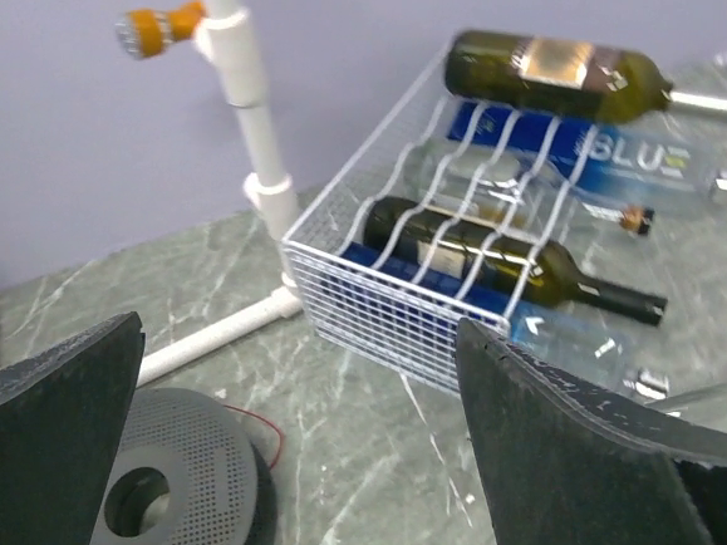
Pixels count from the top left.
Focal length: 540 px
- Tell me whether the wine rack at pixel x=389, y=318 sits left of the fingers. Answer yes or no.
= No
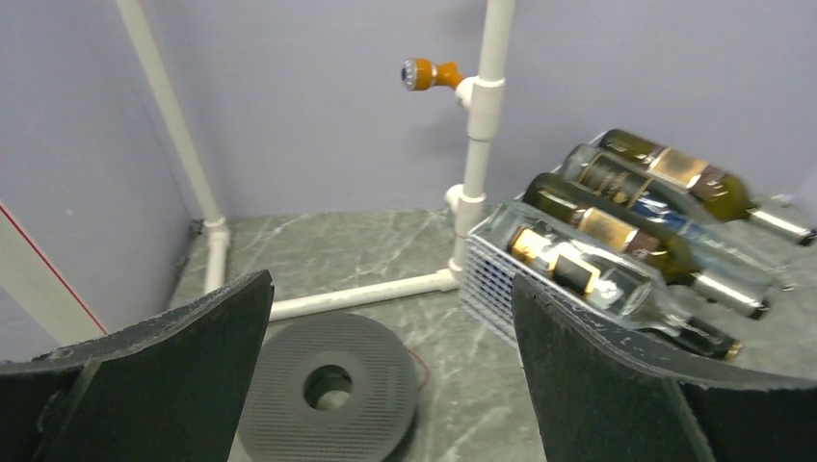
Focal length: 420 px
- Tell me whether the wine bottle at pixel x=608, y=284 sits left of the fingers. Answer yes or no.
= No
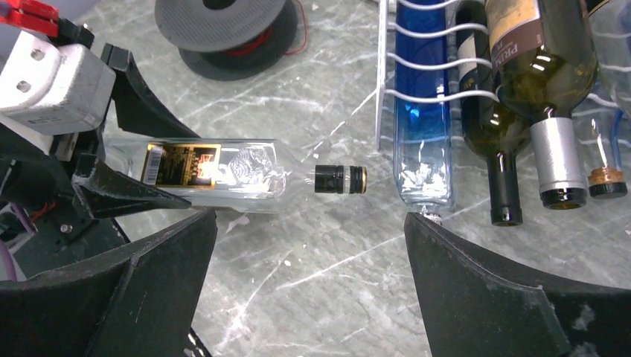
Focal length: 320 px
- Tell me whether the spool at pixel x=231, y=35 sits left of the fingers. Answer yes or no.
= Yes
